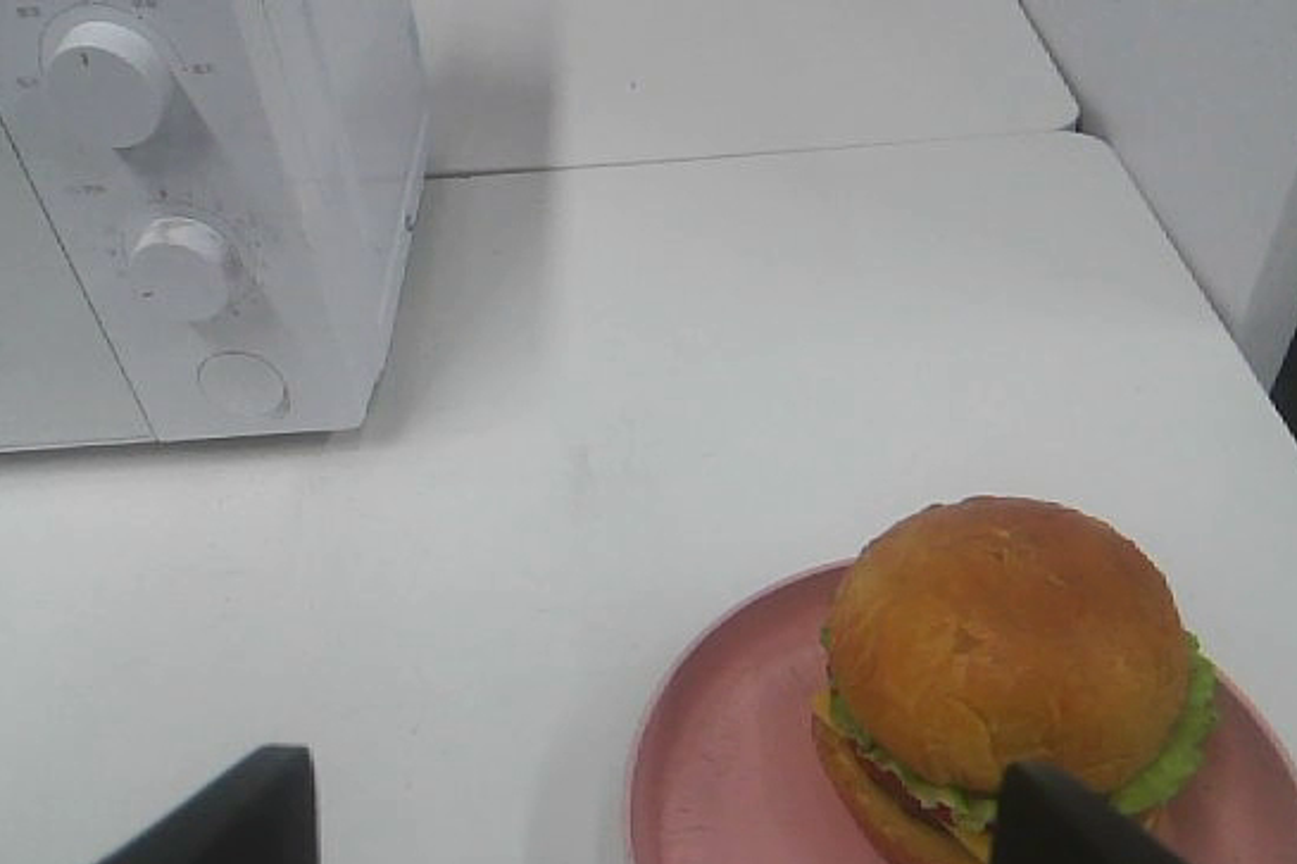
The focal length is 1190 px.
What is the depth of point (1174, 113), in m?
0.592
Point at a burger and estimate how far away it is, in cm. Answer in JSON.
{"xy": [1000, 631], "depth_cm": 32.3}
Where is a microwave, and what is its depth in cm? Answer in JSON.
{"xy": [165, 191], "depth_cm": 43.4}
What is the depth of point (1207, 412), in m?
0.516
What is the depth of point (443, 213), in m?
0.654
